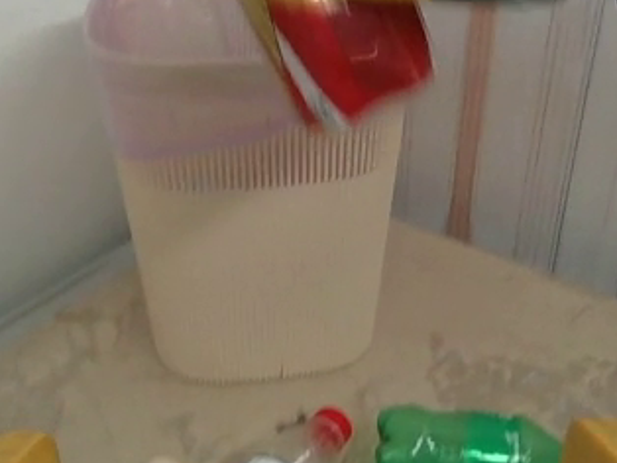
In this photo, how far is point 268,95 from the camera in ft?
1.588

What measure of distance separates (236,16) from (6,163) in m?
0.277

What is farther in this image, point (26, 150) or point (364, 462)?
point (26, 150)

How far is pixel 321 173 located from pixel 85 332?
12.57 inches

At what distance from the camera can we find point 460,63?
829mm

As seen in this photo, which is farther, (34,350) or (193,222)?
(34,350)

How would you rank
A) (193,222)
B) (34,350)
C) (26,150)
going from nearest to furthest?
1. (193,222)
2. (34,350)
3. (26,150)

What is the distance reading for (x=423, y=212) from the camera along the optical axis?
3.124ft

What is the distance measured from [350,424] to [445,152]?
1.327 ft

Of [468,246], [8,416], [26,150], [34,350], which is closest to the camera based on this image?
[8,416]

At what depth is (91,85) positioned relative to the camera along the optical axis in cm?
80.9

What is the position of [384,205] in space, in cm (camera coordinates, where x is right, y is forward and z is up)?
(5.7, 58.6, 2.1)

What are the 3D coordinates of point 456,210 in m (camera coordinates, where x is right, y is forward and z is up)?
(0.177, 0.922, 0.026)

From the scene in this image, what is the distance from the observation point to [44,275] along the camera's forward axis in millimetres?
850

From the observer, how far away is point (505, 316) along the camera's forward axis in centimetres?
74.4

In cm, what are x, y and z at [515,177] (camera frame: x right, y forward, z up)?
(23.1, 85.4, 6.1)

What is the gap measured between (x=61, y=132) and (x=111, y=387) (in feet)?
0.948

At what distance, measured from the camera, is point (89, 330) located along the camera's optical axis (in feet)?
2.381

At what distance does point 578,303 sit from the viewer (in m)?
0.762

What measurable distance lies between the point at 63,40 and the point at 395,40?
58.0 centimetres

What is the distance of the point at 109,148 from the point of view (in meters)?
0.861

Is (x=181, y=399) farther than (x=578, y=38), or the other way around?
(x=578, y=38)

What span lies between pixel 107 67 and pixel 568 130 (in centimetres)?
49.5
